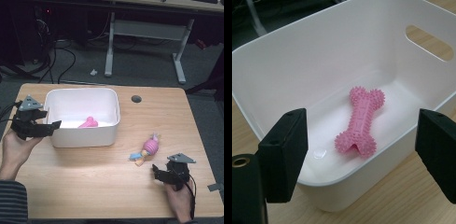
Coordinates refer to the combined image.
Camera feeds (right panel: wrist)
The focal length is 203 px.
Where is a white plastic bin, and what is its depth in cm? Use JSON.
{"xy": [286, 56], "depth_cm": 25.8}
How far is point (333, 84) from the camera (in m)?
0.349
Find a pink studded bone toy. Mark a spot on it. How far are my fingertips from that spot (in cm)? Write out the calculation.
Where the fingertips would meet: at (360, 125), depth: about 11.4 cm
Pink studded bone toy: at (360, 122), depth: about 29.1 cm
Forward = object depth - fingertip depth = 29.1 - 11.4 = 17.7 cm
Right of the fingertips: about 1.5 cm
Down from the fingertips: about 0.8 cm
Total distance = sqrt(forward^2 + right^2 + down^2) = sqrt(17.7^2 + 1.5^2 + 0.8^2) = 17.8 cm
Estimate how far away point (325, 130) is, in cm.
32.0
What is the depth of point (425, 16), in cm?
27.2
